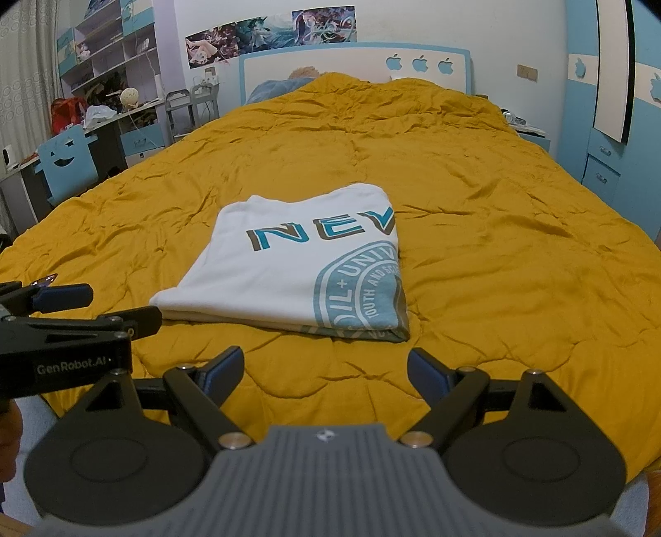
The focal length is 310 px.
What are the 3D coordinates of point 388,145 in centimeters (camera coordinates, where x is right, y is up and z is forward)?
(17.7, 37.9, 80.5)

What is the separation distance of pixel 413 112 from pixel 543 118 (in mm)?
1262

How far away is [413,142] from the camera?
0.837 metres

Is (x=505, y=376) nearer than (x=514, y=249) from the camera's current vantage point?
Yes

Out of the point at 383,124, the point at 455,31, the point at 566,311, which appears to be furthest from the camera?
the point at 455,31

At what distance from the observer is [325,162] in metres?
0.726

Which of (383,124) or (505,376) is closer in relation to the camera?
(505,376)

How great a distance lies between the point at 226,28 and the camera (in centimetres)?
157.4

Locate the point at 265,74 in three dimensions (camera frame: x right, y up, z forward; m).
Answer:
(-0.419, 1.402, 1.753)

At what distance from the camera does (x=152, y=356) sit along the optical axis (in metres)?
0.235

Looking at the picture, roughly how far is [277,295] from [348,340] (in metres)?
0.079

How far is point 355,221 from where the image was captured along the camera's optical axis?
403 mm

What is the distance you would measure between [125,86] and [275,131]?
196.2 centimetres

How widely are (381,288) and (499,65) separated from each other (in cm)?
214.7

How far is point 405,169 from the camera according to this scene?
644 millimetres

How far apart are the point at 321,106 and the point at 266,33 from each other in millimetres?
952

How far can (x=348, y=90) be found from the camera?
1.383 metres

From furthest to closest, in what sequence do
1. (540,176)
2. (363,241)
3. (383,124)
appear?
1. (383,124)
2. (540,176)
3. (363,241)

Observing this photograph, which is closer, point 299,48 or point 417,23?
point 417,23

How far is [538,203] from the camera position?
19.50 inches

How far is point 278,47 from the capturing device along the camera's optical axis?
1654mm

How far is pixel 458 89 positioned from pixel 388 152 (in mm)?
1395

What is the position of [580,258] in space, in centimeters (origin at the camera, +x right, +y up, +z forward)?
(36.0, 2.9, 32.6)
